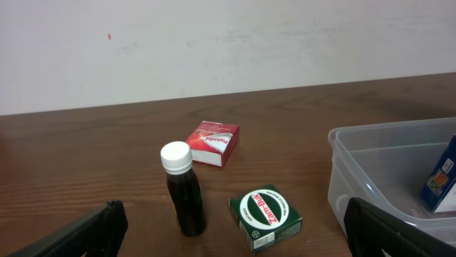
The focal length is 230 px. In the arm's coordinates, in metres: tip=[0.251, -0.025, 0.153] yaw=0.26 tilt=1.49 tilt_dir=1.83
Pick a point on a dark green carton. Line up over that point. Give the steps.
Dark green carton: at (268, 220)
Where the gripper would land: below the image
Offset right in the image ≈ 0.037 m
Offset up in the image ≈ 0.100 m
Image right, in the arm's axes = (cos(yaw), sin(yaw)) = (cos(0.26), sin(0.26)) = (0.966, 0.257)
Image up, in the arm's axes = (-sin(yaw), cos(yaw)) = (-0.257, 0.966)
Move = offset right × image right + offset up × image up = 0.037 × (0.966, 0.257) + 0.100 × (-0.257, 0.966) = (0.010, 0.106) m
Target = tip + move = (0.251, -0.025) + (0.010, 0.106) = (0.261, 0.081) m
Distance to move = √(0.010² + 0.106²) = 0.106 m
Lined up already (within 0.02 m)? 0.106 ≥ 0.02, so no
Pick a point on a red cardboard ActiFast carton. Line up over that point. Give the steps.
Red cardboard ActiFast carton: at (212, 139)
Where the gripper would land: below the image
Offset right in the image ≈ -0.034 m
Offset up in the image ≈ 0.250 m
Image right, in the arm's axes = (cos(yaw), sin(yaw)) = (cos(0.26), sin(0.26)) = (0.966, 0.257)
Image up, in the arm's axes = (-sin(yaw), cos(yaw)) = (-0.257, 0.966)
Move = offset right × image right + offset up × image up = -0.034 × (0.966, 0.257) + 0.250 × (-0.257, 0.966) = (-0.097, 0.233) m
Target = tip + move = (0.251, -0.025) + (-0.097, 0.233) = (0.154, 0.208) m
Distance to move = √((-0.097)² + 0.233²) = 0.252 m
Lined up already (within 0.02 m)? 0.252 ≥ 0.02, so no
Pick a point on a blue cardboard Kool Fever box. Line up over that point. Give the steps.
Blue cardboard Kool Fever box: at (439, 188)
Where the gripper would land: below the image
Offset right in the image ≈ 0.231 m
Offset up in the image ≈ 0.123 m
Image right, in the arm's axes = (cos(yaw), sin(yaw)) = (cos(0.26), sin(0.26)) = (0.966, 0.257)
Image up, in the arm's axes = (-sin(yaw), cos(yaw)) = (-0.257, 0.966)
Move = offset right × image right + offset up × image up = 0.231 × (0.966, 0.257) + 0.123 × (-0.257, 0.966) = (0.192, 0.178) m
Target = tip + move = (0.251, -0.025) + (0.192, 0.178) = (0.443, 0.153) m
Distance to move = √(0.192² + 0.178²) = 0.262 m
Lined up already (within 0.02 m)? 0.262 ≥ 0.02, so no
